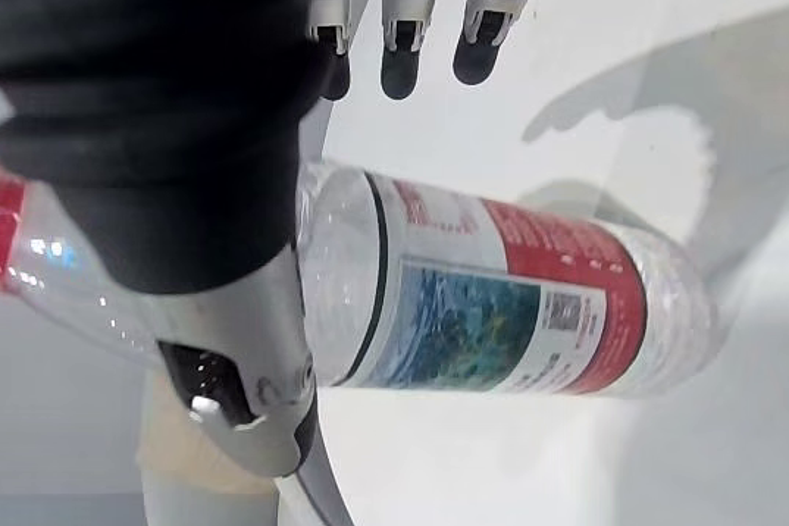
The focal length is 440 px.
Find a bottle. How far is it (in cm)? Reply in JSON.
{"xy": [440, 290], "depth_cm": 11.2}
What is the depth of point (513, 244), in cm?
12.5
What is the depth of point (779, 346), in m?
0.11
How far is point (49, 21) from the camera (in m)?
0.04
